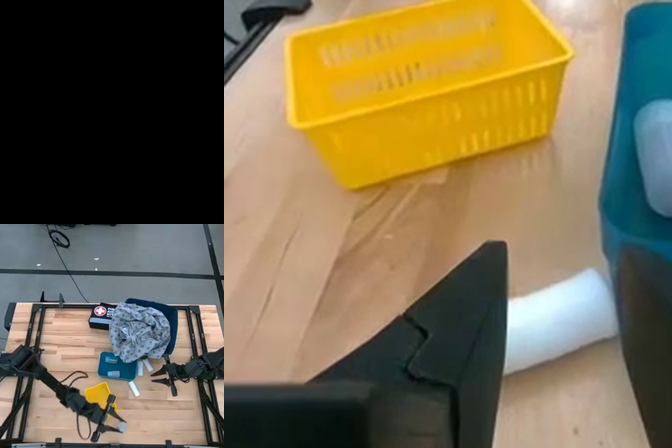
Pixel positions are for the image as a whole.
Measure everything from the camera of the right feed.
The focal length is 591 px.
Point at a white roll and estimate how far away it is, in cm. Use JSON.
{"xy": [549, 324], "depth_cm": 23.1}
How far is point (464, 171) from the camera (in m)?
0.340
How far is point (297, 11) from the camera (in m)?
0.537
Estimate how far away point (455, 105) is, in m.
0.313
